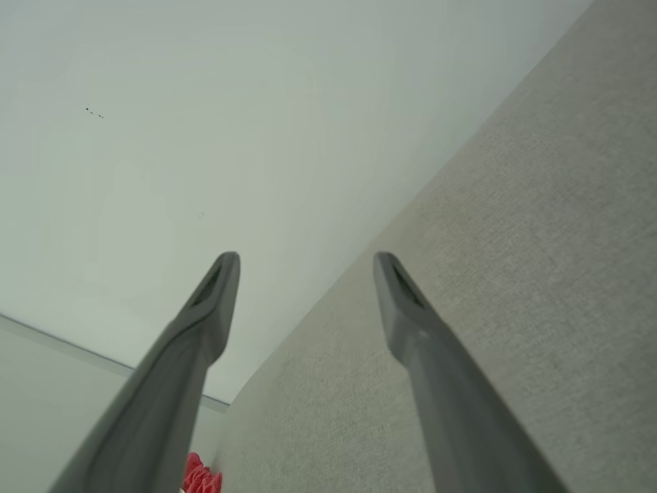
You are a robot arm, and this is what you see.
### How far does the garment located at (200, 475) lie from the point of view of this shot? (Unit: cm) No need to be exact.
53 cm

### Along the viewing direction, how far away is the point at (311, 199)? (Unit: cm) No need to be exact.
65 cm

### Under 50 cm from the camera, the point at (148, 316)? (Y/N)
N

